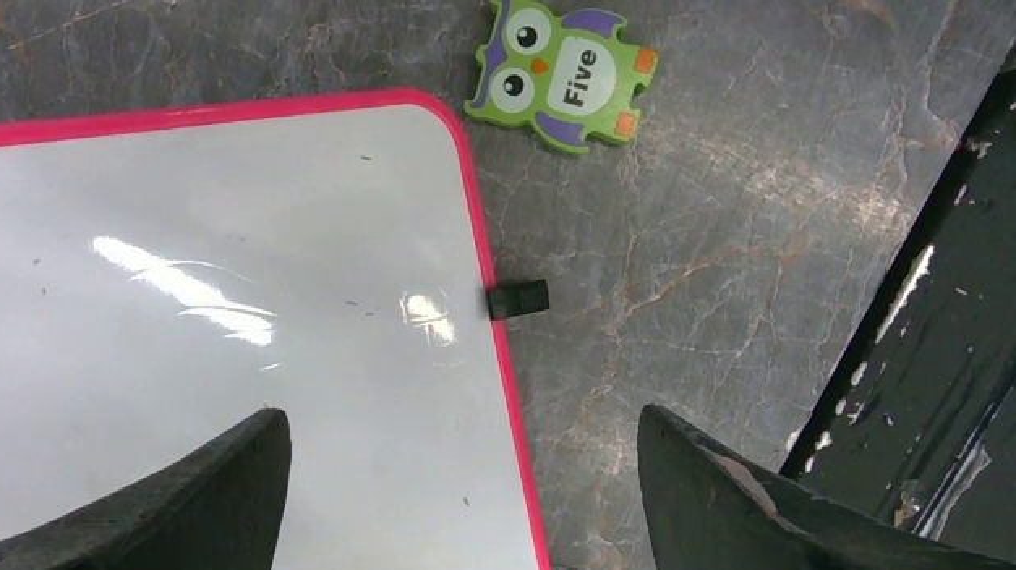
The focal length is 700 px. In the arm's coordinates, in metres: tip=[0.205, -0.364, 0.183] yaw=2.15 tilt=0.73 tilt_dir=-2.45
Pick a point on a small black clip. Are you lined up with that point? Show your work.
Small black clip: at (517, 298)
Where the gripper would land if it went straight down: (497, 329)
Gap right in the image ≈ 0.008 m
Gap up in the image ≈ 0.012 m
Image right, in the arm's axes = (cos(yaw), sin(yaw)) = (cos(2.15), sin(2.15)) = (-0.547, 0.837)
Image up, in the arm's axes = (-sin(yaw), cos(yaw)) = (-0.837, -0.547)
Move = gap right * image right + gap up * image up = 0.008 * (-0.547, 0.837) + 0.012 * (-0.837, -0.547) = (-0.014, 0.000) m
Target = tip + move = (0.205, -0.364) + (-0.014, 0.000) = (0.191, -0.364) m
Distance to move = sqrt((-0.014)^2 + 0.000^2) = 0.014 m
Lined up (within 0.02 m)? 0.014 < 0.02, so yes
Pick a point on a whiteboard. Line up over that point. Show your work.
Whiteboard: at (73, 285)
Where the gripper would land if it went straight down: (497, 329)
Gap right in the image ≈ -0.116 m
Gap up in the image ≈ 0.025 m
Image right, in the arm's axes = (cos(yaw), sin(yaw)) = (cos(2.15), sin(2.15)) = (-0.547, 0.837)
Image up, in the arm's axes = (-sin(yaw), cos(yaw)) = (-0.837, -0.547)
Move = gap right * image right + gap up * image up = -0.116 * (-0.547, 0.837) + 0.025 * (-0.837, -0.547) = (0.043, -0.111) m
Target = tip + move = (0.205, -0.364) + (0.043, -0.111) = (0.248, -0.475) m
Distance to move = sqrt(0.043^2 + (-0.111)^2) = 0.119 m
Lined up already (within 0.02 m)? 0.119 >= 0.02, so no
